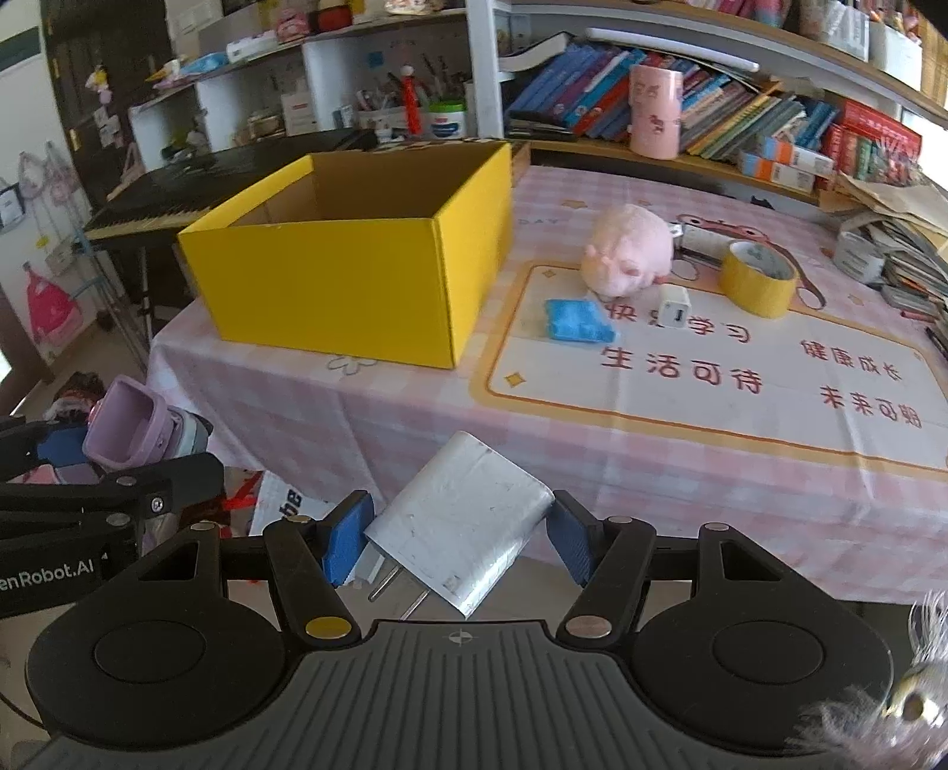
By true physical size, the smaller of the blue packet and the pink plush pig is the blue packet.
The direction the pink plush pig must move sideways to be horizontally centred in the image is left.
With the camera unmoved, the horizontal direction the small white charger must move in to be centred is left.
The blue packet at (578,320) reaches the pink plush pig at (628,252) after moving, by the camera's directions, 0.05 m to the right, 0.06 m up and 0.00 m forward.
